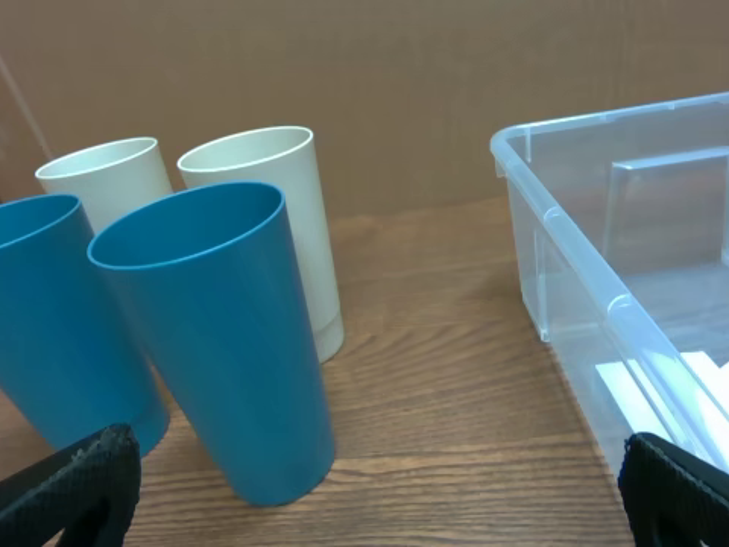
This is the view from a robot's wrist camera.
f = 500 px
Measured sideways from the fingers, the position of the container seen at [691, 198] is 231 millimetres right.
